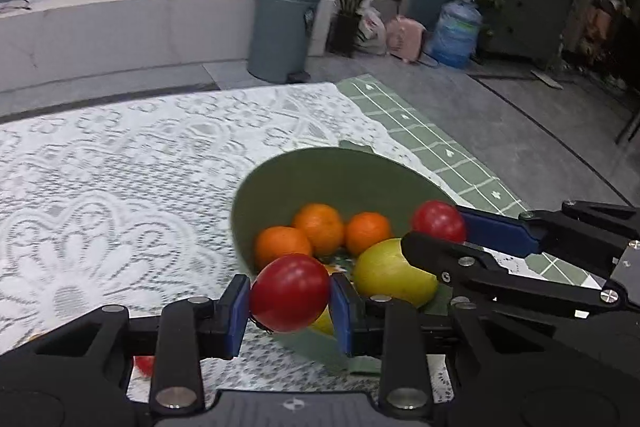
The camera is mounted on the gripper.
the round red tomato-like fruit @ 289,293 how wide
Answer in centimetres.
2.7 cm

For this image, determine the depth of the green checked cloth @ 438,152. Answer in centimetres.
54.1 cm

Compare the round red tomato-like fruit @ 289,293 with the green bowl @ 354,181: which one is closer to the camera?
the round red tomato-like fruit

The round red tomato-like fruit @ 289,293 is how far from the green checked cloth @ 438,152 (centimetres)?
46.3 cm

